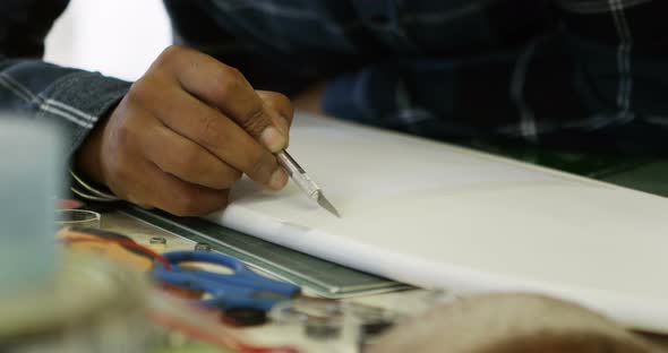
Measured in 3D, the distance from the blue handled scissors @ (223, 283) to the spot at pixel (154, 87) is twenty-eight centimetres.
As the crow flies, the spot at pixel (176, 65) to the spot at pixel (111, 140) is ten centimetres.
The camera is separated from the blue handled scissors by ninety-three centimetres.
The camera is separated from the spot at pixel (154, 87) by one hundred fifteen centimetres.
